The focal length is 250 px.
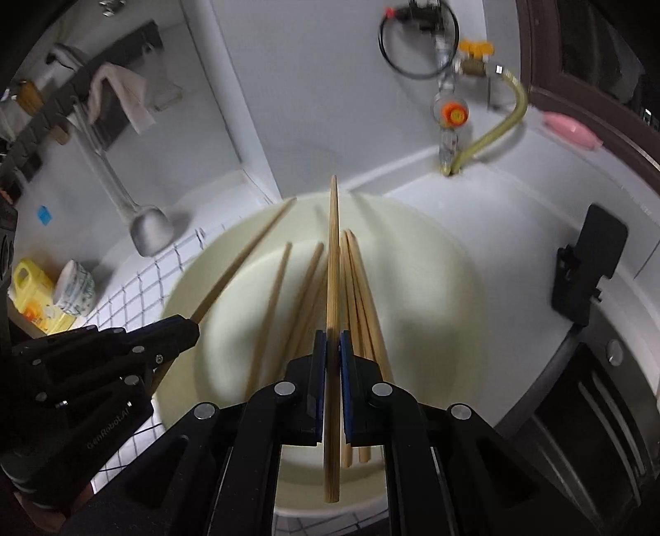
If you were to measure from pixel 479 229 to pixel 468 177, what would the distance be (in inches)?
5.33

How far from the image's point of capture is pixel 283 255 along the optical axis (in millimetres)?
297

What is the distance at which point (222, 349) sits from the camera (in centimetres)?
23.9

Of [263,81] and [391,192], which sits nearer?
[263,81]

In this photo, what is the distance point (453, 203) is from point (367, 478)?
0.364 metres

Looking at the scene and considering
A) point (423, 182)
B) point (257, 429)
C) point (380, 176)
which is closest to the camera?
point (257, 429)

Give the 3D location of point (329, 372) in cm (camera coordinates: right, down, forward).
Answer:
(-0.1, 4.1, 10.9)

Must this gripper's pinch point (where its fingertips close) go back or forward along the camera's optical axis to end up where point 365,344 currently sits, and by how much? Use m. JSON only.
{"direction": "forward", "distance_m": 0.081}

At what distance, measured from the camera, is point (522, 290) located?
23.5cm

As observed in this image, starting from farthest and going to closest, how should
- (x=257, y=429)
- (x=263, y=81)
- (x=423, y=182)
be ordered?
1. (x=423, y=182)
2. (x=263, y=81)
3. (x=257, y=429)

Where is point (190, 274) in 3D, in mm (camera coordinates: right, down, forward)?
(-152, -7, 244)

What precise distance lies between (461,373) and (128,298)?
500 millimetres

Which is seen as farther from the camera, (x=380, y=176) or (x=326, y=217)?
(x=380, y=176)

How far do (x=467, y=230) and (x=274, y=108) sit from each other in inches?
11.23

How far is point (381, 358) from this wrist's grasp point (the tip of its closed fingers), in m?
0.086

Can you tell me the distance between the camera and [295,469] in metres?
0.159

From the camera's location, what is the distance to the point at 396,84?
26.2 centimetres

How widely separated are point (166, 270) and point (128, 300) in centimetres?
10.2

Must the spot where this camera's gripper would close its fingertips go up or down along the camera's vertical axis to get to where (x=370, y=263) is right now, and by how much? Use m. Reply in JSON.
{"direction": "up", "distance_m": 0.055}

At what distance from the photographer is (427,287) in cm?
23.5

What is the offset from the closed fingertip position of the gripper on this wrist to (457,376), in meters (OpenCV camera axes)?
(0.099, 0.039, 0.044)

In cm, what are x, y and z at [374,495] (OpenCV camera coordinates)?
(2.5, 12.3, 10.5)

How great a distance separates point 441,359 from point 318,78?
316 mm

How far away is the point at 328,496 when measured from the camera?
0.256ft

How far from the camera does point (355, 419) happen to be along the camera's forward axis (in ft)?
0.226

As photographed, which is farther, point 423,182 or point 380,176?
point 423,182

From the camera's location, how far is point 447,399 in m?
0.169
